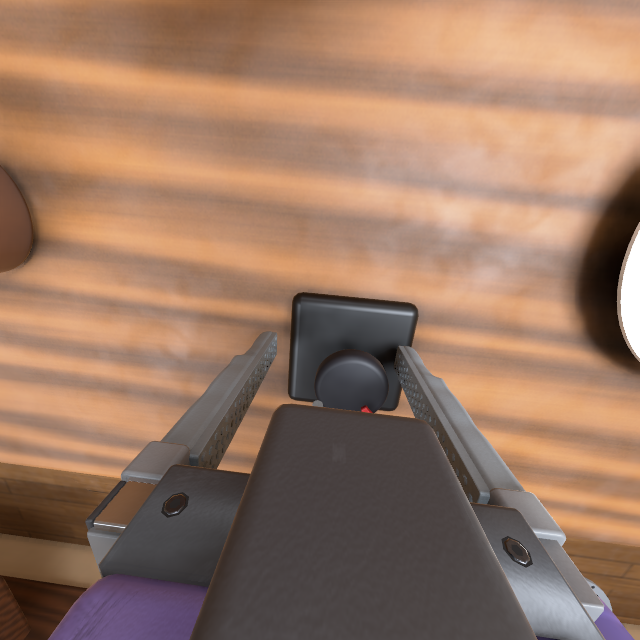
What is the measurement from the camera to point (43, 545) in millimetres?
1766

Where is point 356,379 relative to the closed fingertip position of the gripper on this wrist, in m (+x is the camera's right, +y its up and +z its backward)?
(0.010, -0.013, 0.029)

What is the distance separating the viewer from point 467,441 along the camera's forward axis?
0.279 feet

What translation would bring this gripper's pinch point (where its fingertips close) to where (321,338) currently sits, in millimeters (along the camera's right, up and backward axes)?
(-10, 7, -7)

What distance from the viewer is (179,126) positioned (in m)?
0.146

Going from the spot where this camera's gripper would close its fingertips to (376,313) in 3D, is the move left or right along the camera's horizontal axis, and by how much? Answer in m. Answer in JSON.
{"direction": "right", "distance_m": 0.027}

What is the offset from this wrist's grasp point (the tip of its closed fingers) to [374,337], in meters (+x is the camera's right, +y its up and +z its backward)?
(0.027, 0.008, -0.004)

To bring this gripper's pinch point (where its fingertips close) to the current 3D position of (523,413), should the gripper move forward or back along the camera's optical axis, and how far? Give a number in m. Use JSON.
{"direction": "forward", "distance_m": 0.025}

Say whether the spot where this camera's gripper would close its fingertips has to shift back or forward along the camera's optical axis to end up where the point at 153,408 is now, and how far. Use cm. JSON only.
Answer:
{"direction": "forward", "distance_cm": 4.9}

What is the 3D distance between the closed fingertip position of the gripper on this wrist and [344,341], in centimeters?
1.1

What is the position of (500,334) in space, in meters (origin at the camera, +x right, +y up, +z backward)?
(0.128, -0.010, -0.173)

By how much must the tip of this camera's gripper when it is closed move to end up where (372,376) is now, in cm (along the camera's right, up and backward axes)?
(1.9, -1.1, 3.0)

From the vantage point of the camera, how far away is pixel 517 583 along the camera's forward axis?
1.66 inches

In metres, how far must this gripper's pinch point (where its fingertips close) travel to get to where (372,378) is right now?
0.037

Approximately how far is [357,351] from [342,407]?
35 millimetres

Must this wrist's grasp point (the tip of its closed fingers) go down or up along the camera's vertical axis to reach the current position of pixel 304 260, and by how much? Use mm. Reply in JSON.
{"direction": "up", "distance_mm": 61}

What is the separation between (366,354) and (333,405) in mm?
36

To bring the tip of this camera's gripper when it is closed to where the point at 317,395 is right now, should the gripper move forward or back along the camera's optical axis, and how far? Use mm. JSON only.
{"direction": "back", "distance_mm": 23}

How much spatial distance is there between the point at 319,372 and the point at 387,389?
40 millimetres

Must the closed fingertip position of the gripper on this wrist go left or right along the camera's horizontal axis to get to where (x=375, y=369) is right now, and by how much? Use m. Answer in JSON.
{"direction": "right", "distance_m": 0.020}
